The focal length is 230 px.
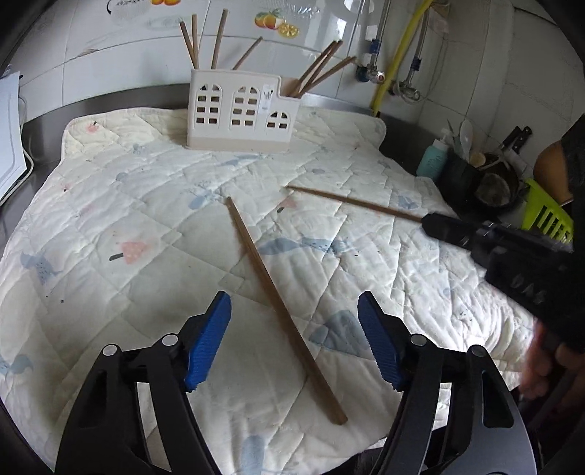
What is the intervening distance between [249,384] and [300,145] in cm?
44.3

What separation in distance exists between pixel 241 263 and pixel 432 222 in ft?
0.498

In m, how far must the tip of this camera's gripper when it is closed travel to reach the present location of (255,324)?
0.039

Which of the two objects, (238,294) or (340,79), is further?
(340,79)

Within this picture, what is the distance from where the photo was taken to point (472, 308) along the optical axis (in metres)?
0.190

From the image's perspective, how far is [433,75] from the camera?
47.9 centimetres

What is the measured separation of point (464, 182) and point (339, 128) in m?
0.345

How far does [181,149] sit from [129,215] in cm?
19.2

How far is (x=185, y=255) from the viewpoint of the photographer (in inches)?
6.89

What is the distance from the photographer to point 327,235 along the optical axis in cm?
23.7

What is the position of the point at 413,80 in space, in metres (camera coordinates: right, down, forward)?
(0.353, -0.461, 0.480)

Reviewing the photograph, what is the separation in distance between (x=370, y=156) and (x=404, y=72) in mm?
282

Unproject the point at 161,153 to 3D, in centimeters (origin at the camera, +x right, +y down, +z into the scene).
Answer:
(-22.6, -14.1, 31.4)

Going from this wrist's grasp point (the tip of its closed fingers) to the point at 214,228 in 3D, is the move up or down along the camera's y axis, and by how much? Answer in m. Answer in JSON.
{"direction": "up", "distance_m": 0.042}

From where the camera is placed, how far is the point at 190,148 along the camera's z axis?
345 millimetres

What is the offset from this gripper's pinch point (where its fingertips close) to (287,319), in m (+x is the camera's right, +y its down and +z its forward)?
(-0.005, 0.023, 0.018)

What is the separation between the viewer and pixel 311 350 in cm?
13.8

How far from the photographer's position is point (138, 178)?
244 millimetres

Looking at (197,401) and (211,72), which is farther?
(211,72)

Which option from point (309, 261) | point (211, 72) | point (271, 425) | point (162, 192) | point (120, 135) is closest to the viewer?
point (271, 425)

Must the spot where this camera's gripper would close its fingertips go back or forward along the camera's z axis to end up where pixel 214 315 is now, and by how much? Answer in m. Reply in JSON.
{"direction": "back", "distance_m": 0.038}

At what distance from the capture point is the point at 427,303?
18.7 cm

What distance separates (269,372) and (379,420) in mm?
81

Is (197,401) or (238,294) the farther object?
(238,294)

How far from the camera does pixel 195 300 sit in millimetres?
147

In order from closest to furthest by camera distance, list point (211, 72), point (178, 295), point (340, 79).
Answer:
1. point (178, 295)
2. point (211, 72)
3. point (340, 79)

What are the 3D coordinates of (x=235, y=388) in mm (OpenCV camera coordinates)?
(-35, 90, 107)
